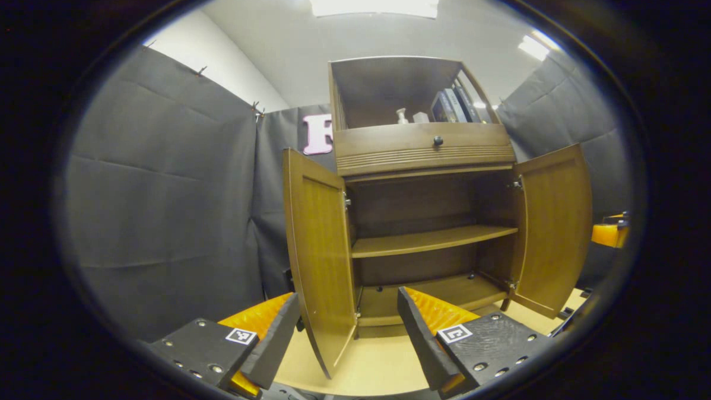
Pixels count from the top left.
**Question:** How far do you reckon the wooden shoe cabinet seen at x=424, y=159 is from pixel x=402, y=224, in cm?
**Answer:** 43.3cm

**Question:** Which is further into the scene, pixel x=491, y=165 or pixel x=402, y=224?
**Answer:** Pixel x=402, y=224

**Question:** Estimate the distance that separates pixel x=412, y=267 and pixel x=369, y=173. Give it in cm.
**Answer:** 61.1cm

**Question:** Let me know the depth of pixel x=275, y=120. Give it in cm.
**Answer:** 120.3cm

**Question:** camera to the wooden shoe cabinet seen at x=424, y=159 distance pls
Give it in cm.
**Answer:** 51.1cm

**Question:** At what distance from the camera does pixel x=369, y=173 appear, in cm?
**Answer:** 52.7cm

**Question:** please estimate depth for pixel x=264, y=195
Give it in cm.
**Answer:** 105.8cm

